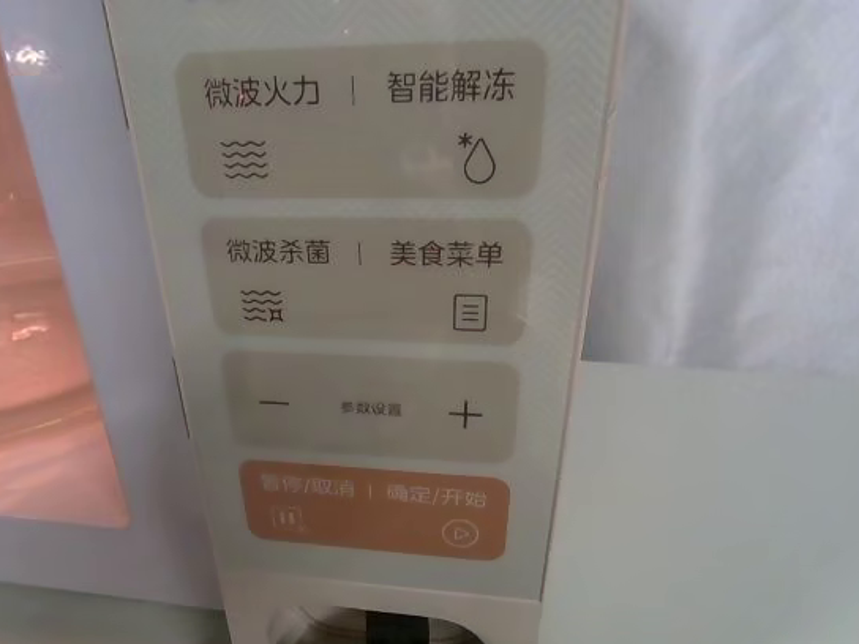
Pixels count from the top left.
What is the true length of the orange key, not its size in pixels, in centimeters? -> 5.9
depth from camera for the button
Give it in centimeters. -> 16.3
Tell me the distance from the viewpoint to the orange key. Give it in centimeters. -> 13.8
